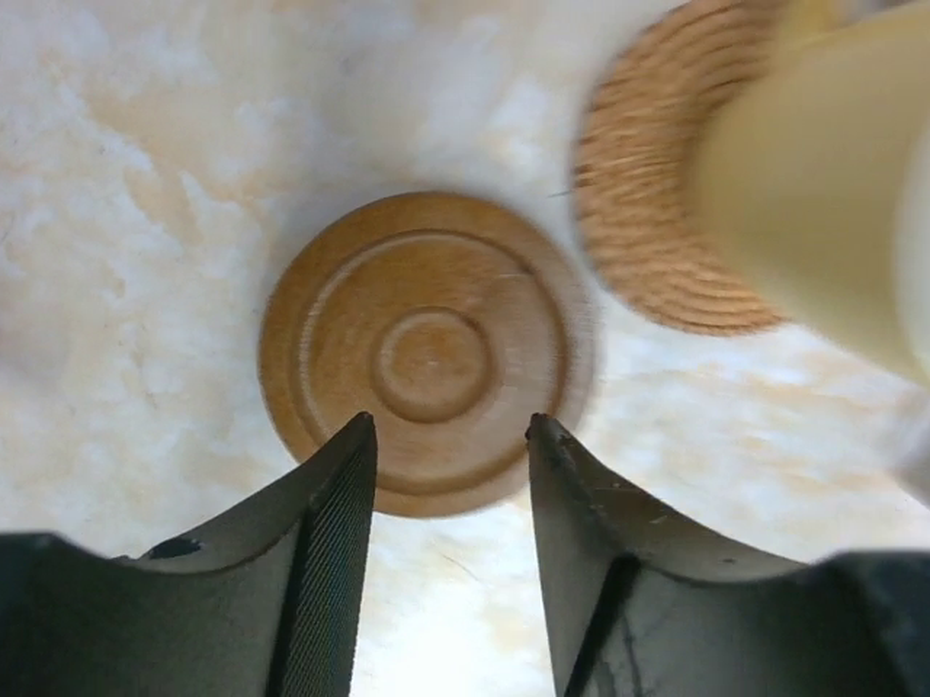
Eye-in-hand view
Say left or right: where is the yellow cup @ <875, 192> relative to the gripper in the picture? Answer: Right.
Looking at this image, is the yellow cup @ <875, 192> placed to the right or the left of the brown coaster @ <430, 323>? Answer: Right.
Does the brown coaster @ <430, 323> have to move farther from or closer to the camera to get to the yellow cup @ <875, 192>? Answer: Closer.
